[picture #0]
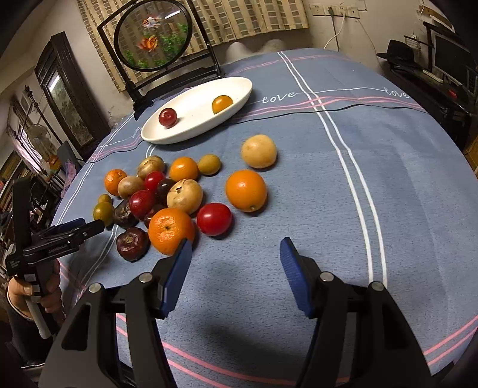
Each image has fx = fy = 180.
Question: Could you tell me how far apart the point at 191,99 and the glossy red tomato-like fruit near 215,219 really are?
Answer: 39.2 centimeters

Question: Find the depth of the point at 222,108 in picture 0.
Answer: 28.7 centimeters

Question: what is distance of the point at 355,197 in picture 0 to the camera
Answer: 14.1 centimeters

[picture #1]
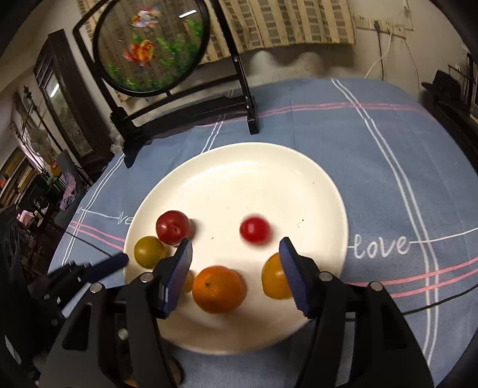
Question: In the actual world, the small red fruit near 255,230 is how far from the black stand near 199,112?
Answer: 32.7 centimeters

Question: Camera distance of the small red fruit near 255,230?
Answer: 16.6 centimeters

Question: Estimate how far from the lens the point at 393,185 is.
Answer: 16.2 centimeters

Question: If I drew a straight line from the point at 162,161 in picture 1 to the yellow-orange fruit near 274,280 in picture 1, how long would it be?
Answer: 31.6 centimeters

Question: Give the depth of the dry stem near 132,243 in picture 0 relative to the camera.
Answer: 17.5 centimeters

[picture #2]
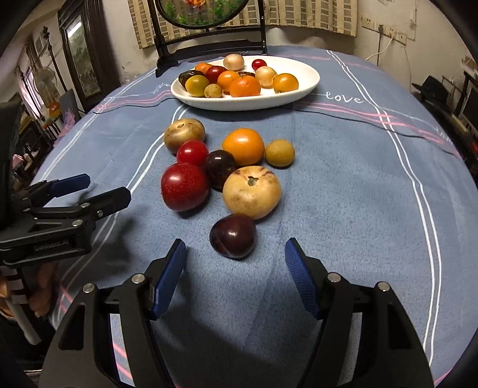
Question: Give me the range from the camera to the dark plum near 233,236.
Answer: 10.6 centimeters

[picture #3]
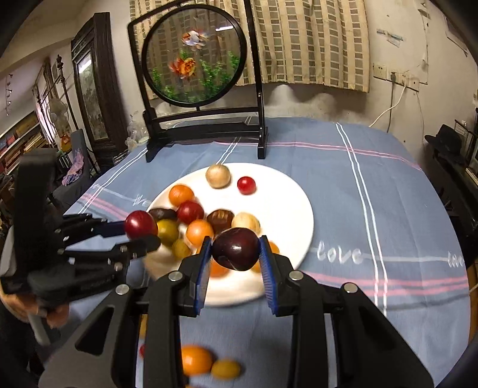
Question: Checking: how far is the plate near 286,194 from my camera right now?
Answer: 28.3 centimeters

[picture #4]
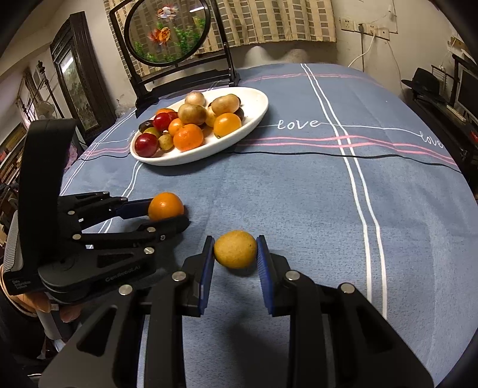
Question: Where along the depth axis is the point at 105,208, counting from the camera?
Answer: 14.4 centimeters

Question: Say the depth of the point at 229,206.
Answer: 18.2 centimeters

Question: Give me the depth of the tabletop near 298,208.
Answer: 16.1 centimeters

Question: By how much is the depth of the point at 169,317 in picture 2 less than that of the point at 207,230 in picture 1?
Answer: 11.8 centimeters

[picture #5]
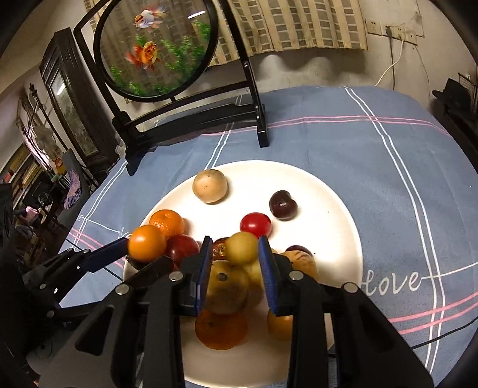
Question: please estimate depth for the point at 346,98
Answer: 32.0 centimeters

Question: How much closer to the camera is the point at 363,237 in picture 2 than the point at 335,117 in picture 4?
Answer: 12.6 centimeters

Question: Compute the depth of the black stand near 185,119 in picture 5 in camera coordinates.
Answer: 37.6 centimeters

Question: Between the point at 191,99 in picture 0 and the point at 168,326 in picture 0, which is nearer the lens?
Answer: The point at 168,326 in picture 0

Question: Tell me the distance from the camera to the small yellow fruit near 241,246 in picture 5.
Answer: 14.0 centimeters

